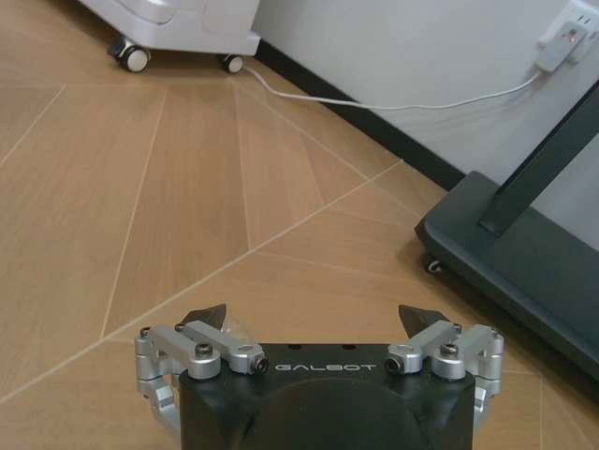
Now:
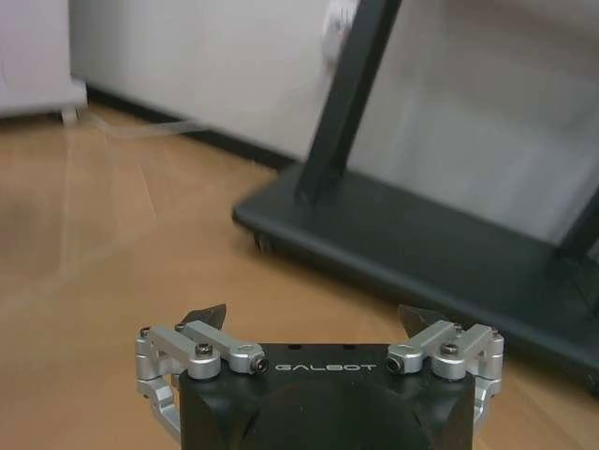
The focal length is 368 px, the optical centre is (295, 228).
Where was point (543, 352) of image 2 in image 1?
out of view
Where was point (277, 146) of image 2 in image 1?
[435, 150]
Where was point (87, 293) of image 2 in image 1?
[283, 290]
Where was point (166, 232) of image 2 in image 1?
[339, 230]
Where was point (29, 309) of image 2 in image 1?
[235, 297]
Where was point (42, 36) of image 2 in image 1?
out of view
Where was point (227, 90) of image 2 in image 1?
[399, 77]
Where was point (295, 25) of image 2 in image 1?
[510, 22]
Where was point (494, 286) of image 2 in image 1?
out of view
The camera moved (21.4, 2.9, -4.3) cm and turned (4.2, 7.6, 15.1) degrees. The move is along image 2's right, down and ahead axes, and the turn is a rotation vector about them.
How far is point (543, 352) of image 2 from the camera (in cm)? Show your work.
Same point in image 1: out of view, so can't triangulate
Estimated depth ≈ 47.5 cm
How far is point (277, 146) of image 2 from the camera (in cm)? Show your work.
Same point in image 1: (435, 150)
Lens distortion: small
Without the rotation = (435, 150) rotated by (-4.2, -7.6, -15.1) degrees = (360, 154)
Parallax in x = 360 − 277 = 83 px
Pixels from centre = 360 − 295 = 65 px
Depth = (focal length × move right − pixels from centre × move ahead) ÷ parallax = (368 × 21.4 − 65 × (-4.3)) ÷ 83 = (7875.2 − (-279.5)) ÷ 83 = 8154.7 ÷ 83 = 98.2 cm
